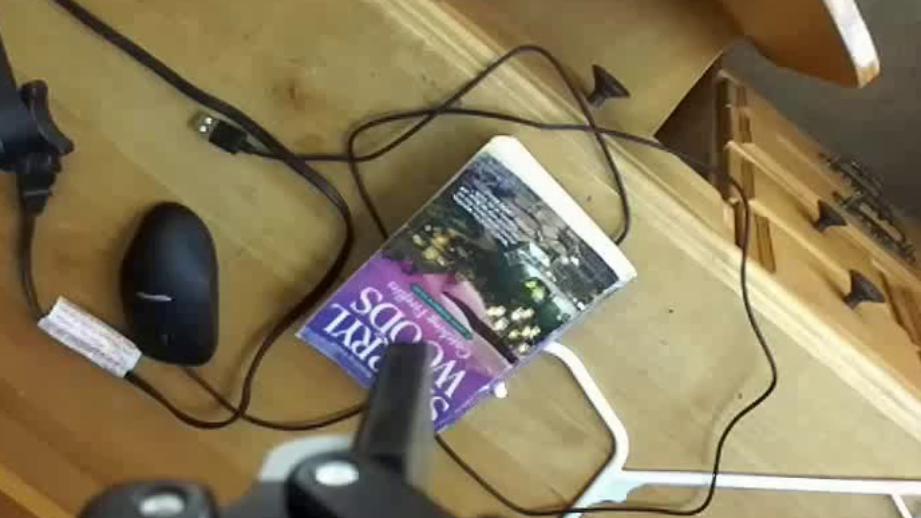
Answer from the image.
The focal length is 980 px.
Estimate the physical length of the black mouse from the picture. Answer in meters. Estimated 0.096 m.
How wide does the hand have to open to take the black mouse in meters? I'd put it at 0.055 m.
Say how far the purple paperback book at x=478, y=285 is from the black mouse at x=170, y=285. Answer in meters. 0.175 m or so.
